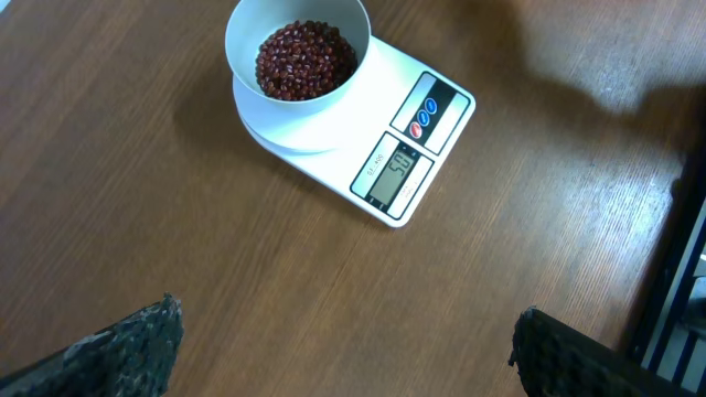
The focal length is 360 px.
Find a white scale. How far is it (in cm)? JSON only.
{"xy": [371, 147], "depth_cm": 33.7}
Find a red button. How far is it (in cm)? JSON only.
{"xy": [415, 128], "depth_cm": 34.3}
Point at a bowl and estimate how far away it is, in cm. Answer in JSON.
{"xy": [260, 15], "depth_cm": 31.9}
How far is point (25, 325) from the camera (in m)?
0.34
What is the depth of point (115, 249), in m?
0.35
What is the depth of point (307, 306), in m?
0.33
